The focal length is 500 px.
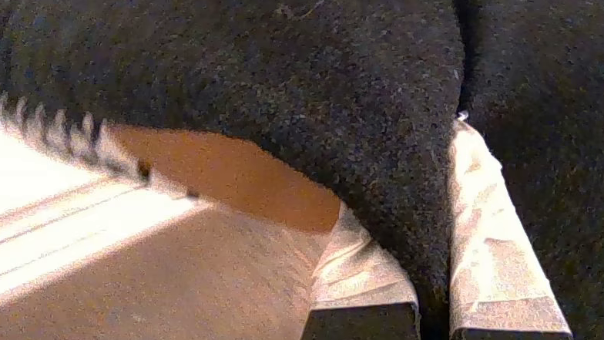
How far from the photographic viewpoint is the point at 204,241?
91.6 cm

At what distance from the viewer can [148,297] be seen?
33.02 inches

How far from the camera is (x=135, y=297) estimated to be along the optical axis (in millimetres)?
830

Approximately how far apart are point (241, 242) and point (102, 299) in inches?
9.62

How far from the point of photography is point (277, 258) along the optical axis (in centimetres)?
96.6

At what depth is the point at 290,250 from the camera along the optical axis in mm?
984

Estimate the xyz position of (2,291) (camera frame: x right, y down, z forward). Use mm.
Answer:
(-397, 162, 727)

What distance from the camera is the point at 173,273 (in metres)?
0.871

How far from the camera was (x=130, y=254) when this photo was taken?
843 millimetres

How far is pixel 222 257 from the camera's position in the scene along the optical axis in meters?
0.917

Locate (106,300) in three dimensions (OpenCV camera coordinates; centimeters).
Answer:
(-29.4, 19.9, 81.1)

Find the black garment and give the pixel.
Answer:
[353, 52]
